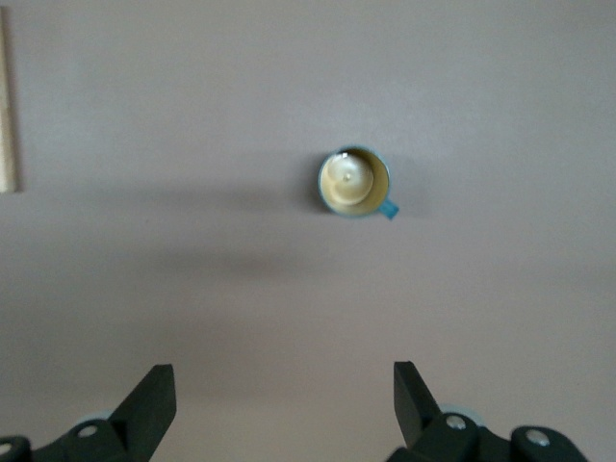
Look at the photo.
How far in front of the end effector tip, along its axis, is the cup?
Around 35.6 cm.
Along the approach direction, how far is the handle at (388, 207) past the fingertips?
Around 33.8 cm.
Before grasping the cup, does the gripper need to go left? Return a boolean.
False
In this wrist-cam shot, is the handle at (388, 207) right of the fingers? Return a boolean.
True
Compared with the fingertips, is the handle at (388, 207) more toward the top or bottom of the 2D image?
Top.
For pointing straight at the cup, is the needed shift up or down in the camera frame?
Up.
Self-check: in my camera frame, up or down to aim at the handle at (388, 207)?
Up.
